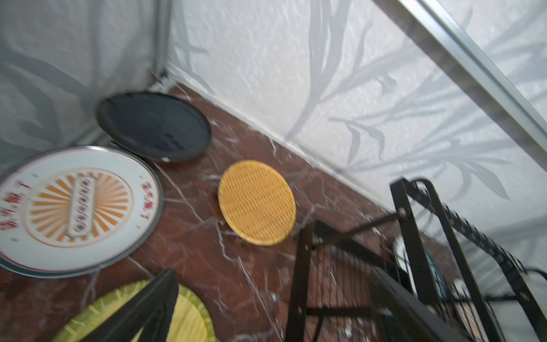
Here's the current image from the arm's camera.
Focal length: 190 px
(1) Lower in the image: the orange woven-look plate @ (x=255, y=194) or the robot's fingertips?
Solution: the robot's fingertips
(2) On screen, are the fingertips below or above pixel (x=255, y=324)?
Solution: above
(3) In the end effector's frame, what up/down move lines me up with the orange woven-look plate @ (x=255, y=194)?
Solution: down by 15.0 centimeters
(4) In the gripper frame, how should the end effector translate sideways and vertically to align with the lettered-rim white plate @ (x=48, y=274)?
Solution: left by 25.9 centimeters, then down by 11.3 centimeters
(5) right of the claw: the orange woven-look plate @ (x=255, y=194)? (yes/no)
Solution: no
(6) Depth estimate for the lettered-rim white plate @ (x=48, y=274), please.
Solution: around 22.1 centimeters
